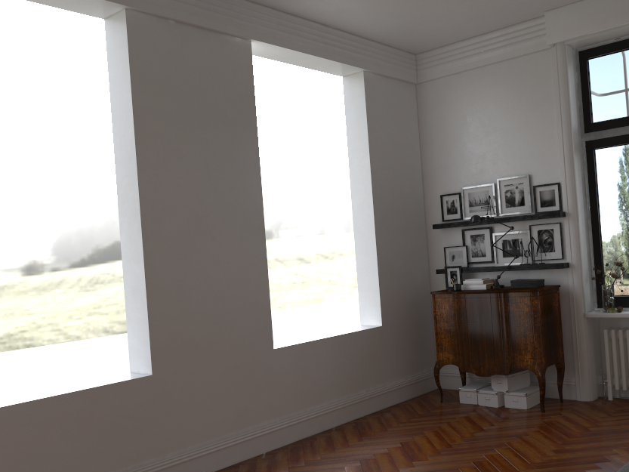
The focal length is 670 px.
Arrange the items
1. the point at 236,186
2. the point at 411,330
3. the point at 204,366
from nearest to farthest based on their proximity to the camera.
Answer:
the point at 204,366
the point at 236,186
the point at 411,330

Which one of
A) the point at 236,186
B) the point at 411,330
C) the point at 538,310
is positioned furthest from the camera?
the point at 411,330

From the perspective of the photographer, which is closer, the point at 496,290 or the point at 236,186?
the point at 236,186

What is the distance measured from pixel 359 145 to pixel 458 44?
1.65 metres

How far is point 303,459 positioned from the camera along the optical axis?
5526 mm

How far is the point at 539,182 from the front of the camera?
23.1ft

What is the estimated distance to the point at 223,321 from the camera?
18.4 ft

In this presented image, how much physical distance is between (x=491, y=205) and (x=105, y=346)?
573 inches

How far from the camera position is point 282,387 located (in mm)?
6051

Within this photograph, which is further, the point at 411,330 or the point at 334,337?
the point at 411,330

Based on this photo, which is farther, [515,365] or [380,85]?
[380,85]

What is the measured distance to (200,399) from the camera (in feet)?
17.6

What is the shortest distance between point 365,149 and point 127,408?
379 centimetres

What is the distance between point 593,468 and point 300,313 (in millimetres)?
20609

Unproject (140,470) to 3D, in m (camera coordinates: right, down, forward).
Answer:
(-1.27, 1.72, 4.90)

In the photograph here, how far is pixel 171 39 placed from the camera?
5446 millimetres

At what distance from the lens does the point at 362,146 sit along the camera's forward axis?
7.33 metres

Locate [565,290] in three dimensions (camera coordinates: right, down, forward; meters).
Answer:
(2.61, 0.56, 6.87)

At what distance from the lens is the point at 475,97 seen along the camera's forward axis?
7.52 metres

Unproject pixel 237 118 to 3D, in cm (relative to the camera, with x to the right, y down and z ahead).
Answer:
(-67, -102, 590)

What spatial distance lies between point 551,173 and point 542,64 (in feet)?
3.74

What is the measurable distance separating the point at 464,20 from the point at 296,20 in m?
1.78

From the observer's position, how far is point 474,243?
24.7 feet
